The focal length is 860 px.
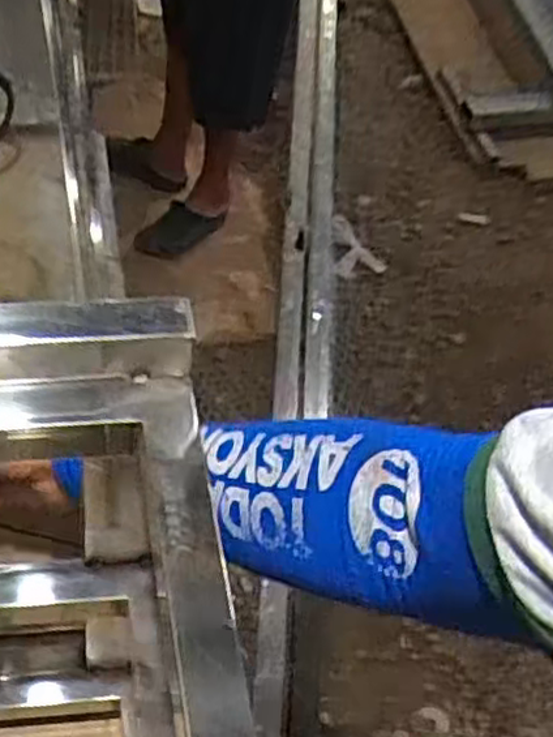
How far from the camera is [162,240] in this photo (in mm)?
2264

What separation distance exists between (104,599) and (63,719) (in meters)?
0.200

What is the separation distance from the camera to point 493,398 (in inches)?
86.33

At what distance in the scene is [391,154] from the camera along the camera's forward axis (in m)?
2.672

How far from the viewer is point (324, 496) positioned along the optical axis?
1.545 feet

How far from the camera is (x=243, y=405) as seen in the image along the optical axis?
2.012 metres

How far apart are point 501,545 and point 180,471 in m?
0.136

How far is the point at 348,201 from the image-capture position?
251.0 centimetres

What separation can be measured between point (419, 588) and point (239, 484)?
0.385ft

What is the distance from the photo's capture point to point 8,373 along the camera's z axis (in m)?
0.368

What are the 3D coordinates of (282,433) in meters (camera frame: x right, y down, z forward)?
(0.003, 0.040, 0.508)

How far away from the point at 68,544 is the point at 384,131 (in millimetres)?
2228

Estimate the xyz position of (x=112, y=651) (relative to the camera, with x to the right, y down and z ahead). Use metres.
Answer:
(-0.122, 0.213, 0.615)

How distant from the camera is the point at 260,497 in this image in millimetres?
486

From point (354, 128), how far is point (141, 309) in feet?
8.063

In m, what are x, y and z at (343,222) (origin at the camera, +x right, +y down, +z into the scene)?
(0.161, -0.359, 2.452)

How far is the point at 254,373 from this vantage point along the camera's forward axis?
200.4 cm

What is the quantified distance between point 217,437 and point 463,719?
1.224 meters
